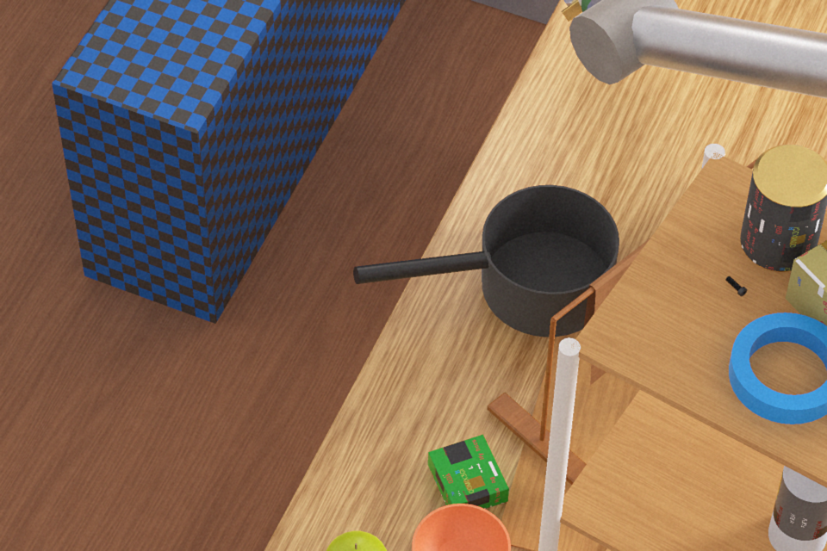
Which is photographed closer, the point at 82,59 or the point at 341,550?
the point at 341,550

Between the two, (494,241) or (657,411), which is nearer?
(657,411)

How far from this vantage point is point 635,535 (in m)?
2.507

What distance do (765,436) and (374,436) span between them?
0.818 meters

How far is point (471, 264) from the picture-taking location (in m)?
2.984

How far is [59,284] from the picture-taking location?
391.2 centimetres

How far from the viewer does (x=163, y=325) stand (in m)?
3.866

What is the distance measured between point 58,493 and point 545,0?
1227mm

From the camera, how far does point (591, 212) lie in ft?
10.048

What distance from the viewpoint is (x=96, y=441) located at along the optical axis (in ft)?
12.260

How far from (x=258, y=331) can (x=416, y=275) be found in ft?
3.068

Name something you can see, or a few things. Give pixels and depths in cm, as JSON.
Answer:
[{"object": "can", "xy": [784, 207], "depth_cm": 224.8}]

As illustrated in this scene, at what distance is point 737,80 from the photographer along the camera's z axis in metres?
2.929

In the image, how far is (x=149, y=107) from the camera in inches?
138.01

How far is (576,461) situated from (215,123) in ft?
2.988

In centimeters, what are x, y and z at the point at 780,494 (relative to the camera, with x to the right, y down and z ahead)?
(36.7, 21.9, 243.3)

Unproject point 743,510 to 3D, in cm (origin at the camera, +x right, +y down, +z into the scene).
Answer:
(34.3, 24.4, 252.7)

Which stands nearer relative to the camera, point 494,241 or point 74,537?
point 494,241
